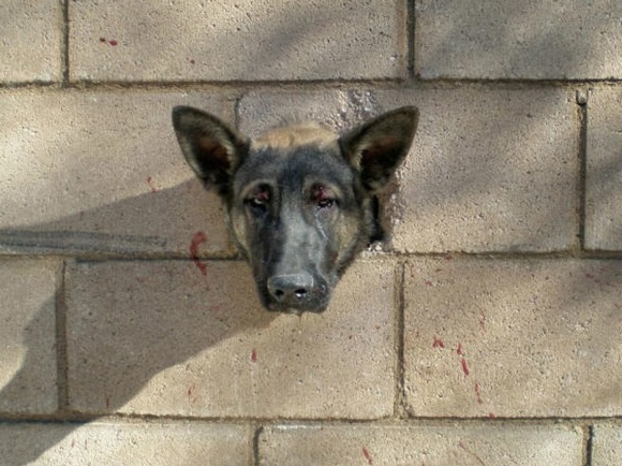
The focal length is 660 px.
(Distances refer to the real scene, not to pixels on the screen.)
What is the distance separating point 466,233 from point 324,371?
0.73 metres

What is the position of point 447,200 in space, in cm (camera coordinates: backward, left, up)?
(-240, -49, 12)

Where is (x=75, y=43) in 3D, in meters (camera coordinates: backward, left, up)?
(-2.41, 0.86, 0.69)

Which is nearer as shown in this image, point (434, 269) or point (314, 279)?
point (314, 279)

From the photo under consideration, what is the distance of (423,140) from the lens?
2391 millimetres

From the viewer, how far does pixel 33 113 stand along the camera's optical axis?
245 centimetres

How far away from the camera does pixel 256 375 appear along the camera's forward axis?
2484 mm

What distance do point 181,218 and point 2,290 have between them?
2.41 ft

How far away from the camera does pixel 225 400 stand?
249 centimetres

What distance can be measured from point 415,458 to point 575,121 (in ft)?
4.46

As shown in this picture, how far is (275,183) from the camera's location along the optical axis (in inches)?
81.5

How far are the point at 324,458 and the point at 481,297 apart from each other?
84 cm

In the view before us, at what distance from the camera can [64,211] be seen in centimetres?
247

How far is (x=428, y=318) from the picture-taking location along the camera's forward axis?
243cm

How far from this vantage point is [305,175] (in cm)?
208

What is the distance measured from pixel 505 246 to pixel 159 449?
4.91 feet

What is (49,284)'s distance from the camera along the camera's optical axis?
2486mm

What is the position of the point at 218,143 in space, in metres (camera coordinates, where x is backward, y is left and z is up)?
(-2.18, 0.30, 0.29)

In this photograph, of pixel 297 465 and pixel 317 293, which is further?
pixel 297 465

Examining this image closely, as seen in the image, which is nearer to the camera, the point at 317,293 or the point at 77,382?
the point at 317,293

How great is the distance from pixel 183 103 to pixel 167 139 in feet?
0.47
